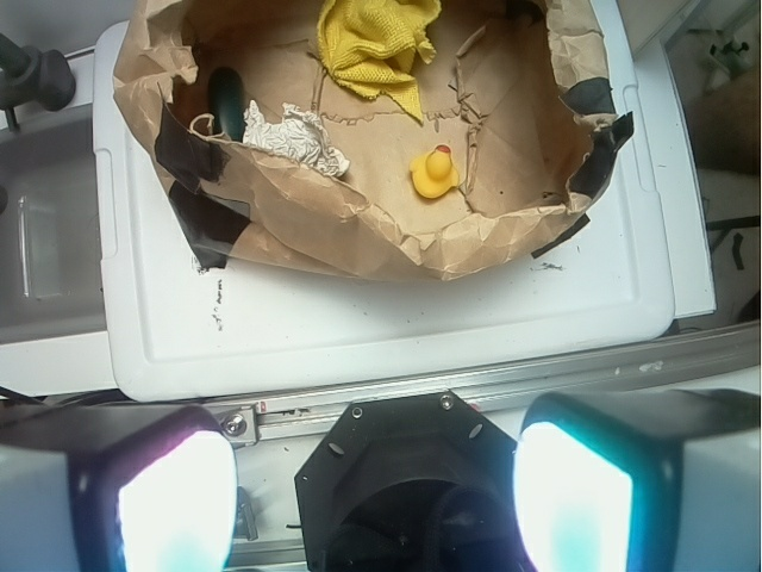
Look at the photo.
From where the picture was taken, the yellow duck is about 26.3 centimetres away.
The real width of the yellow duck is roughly 2.9 centimetres.
